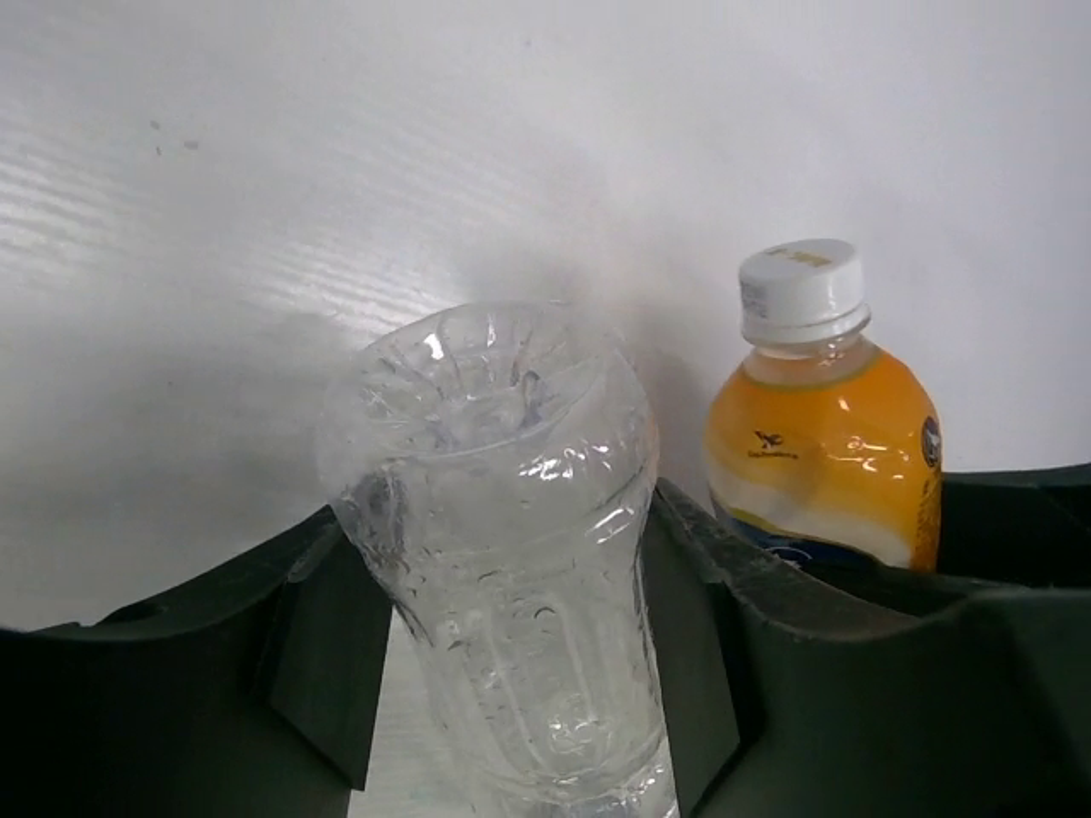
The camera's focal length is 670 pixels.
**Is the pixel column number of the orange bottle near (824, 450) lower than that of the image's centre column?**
no

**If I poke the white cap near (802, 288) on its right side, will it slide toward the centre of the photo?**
yes

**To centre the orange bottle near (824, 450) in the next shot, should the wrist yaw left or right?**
right

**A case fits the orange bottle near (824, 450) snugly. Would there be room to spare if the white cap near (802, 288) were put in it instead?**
yes

